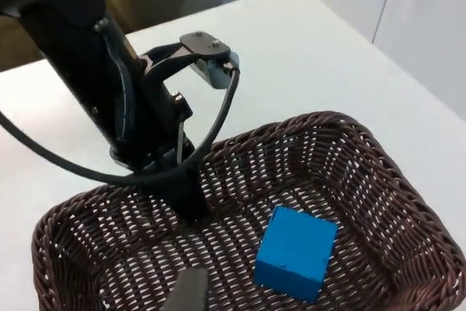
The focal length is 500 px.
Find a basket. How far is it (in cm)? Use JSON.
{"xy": [110, 247], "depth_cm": 53.1}
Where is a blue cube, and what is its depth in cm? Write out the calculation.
Position in the image: (294, 253)
Opposite edges: (282, 292), (308, 215)
Span in the image = sqrt((308 - 282)^2 + (292 - 215)^2) = 81 px
Actual span ≈ 8.2 cm
Distance = focal length * actual span / span in the image = 500 * 8.2 / 81 = 50.6 cm
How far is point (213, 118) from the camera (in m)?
0.718
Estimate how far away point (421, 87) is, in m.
0.767
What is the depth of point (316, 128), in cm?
54.4
